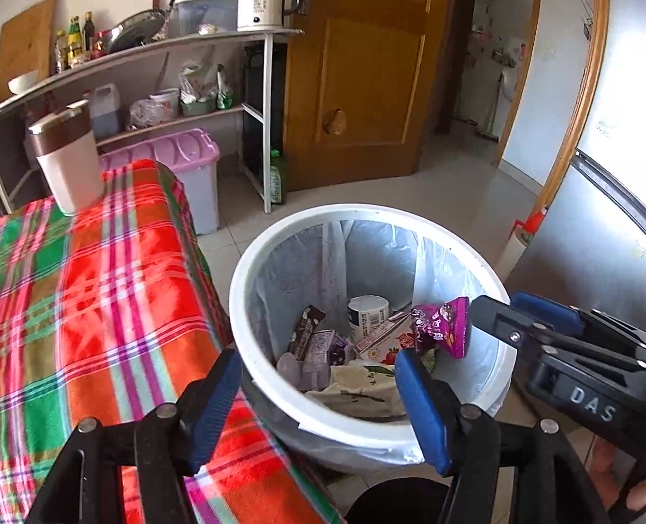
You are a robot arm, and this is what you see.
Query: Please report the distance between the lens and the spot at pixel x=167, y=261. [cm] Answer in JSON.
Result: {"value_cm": 22.6}
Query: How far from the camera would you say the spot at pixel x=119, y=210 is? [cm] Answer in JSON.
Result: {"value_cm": 27.8}
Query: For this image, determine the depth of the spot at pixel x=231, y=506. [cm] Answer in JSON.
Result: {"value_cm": 10.5}
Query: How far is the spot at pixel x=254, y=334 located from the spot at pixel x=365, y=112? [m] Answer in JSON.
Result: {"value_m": 1.258}
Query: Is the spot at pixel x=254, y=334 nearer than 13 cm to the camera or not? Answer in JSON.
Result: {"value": false}
